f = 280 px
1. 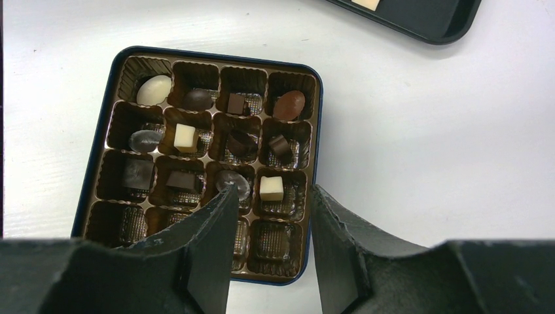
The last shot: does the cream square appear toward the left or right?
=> Left
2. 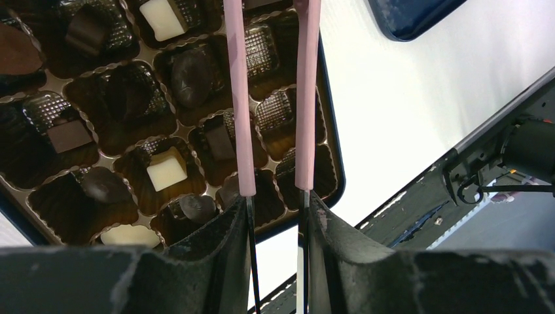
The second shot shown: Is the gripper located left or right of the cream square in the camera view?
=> Right
